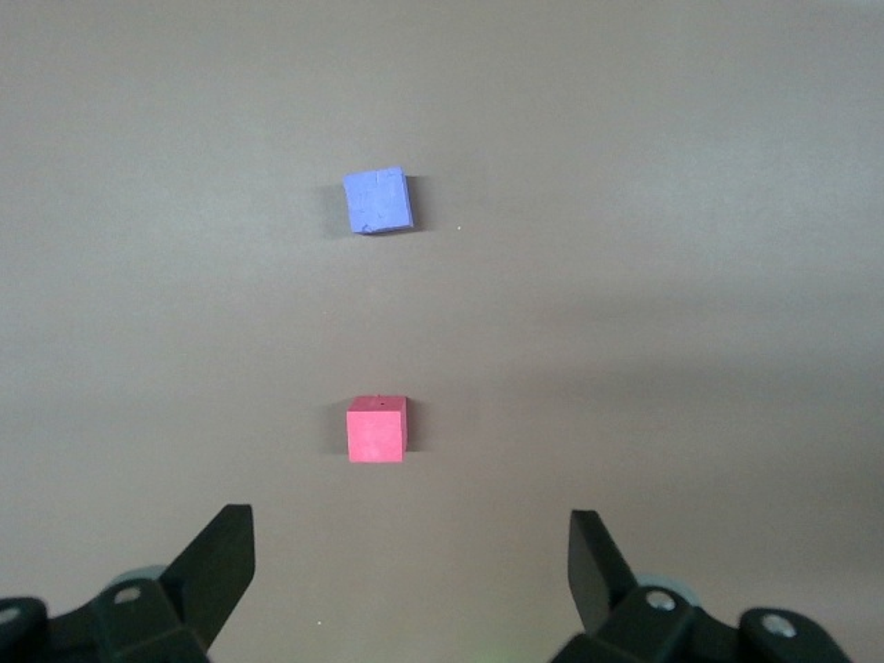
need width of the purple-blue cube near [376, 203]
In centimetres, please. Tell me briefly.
6.3 cm
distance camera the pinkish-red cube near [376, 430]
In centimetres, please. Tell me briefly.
Close to 59.8 cm.
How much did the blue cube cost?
The photo doesn't show a price, so I can't tell what it cost.
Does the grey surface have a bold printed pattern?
No, it looks plain, with only soft shading and a few tiny specks.
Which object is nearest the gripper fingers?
The pink cube.
